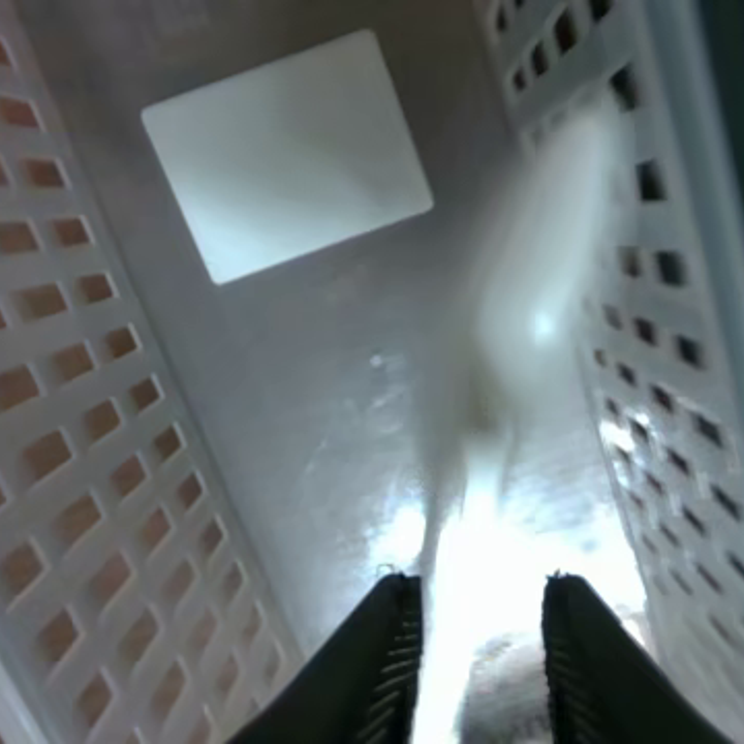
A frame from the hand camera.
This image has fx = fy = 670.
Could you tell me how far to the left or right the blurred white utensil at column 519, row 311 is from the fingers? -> right 1.2 centimetres
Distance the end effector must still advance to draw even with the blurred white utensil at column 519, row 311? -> 9.1 centimetres
